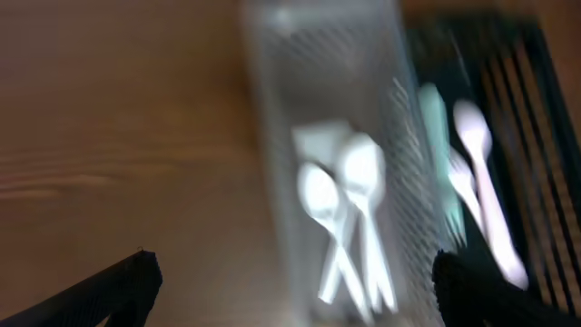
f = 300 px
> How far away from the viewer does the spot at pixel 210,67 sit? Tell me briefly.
Somewhere near 33.5cm.
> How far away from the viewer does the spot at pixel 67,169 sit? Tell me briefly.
Somewhere near 31.8cm.
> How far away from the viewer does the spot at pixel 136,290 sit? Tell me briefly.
Somewhere near 8.9cm.
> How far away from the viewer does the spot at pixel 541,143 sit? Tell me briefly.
Somewhere near 26.0cm.
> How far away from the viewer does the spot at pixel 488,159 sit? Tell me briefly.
Somewhere near 30.8cm.
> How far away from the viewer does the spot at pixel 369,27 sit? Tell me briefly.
Somewhere near 28.6cm.
